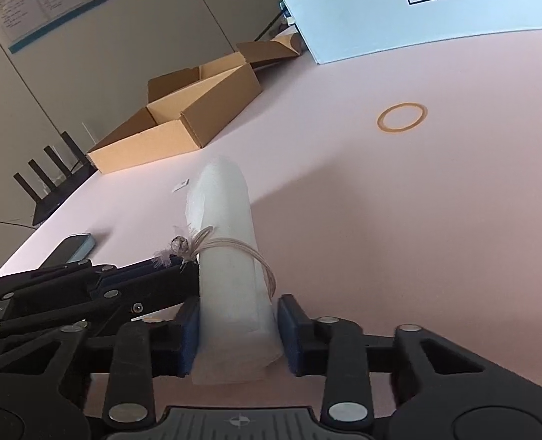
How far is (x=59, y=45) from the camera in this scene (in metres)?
1.389

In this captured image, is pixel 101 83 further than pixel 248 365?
Yes

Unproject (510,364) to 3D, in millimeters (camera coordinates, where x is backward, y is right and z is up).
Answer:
(-104, 85, -50)

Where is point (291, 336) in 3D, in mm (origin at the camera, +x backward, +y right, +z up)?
(-104, 6, -34)

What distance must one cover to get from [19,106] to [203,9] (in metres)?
1.244

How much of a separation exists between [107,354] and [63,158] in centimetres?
155.6

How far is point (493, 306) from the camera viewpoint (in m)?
0.125

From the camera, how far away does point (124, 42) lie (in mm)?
1635

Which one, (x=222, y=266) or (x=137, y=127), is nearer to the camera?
(x=222, y=266)

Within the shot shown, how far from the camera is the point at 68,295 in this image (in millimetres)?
186

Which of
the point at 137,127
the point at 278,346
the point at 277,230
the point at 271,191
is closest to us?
the point at 278,346

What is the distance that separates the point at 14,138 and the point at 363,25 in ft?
4.854

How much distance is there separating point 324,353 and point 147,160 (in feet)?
1.568

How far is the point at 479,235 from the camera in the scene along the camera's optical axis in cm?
15.6

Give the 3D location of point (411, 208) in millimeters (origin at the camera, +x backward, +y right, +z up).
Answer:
(-193, 76, 6)

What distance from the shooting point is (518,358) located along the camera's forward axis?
0.104m

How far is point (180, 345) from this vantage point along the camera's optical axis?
92 mm

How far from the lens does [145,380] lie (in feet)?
0.217

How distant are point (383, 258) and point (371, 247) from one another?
11mm

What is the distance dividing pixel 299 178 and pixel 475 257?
6.05 inches

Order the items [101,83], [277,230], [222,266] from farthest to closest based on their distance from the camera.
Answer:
[101,83] > [277,230] > [222,266]

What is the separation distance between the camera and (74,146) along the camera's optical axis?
1.277 meters

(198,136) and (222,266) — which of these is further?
(198,136)
